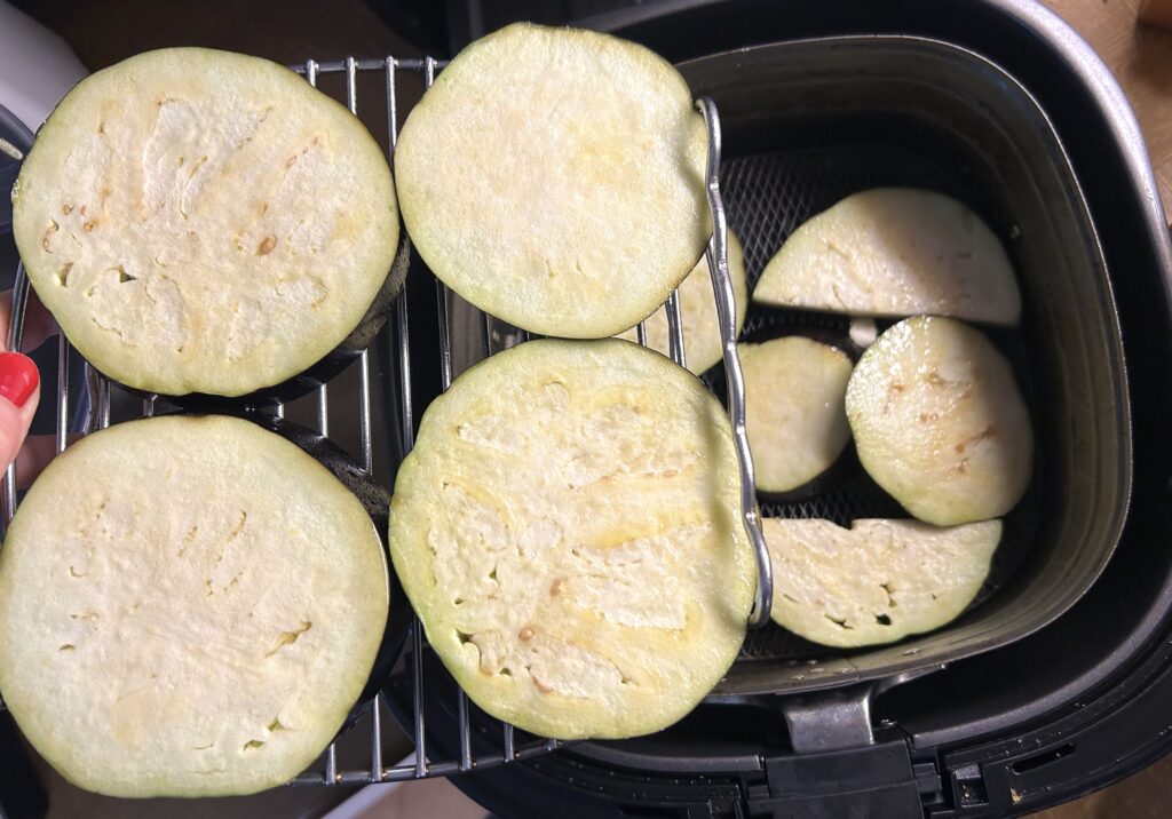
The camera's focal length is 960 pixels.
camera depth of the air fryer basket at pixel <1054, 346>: 0.311 metres
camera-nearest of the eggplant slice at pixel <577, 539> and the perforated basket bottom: The eggplant slice
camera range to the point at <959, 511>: 0.316 metres
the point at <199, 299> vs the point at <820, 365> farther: The point at <820, 365>
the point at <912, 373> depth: 0.321 metres
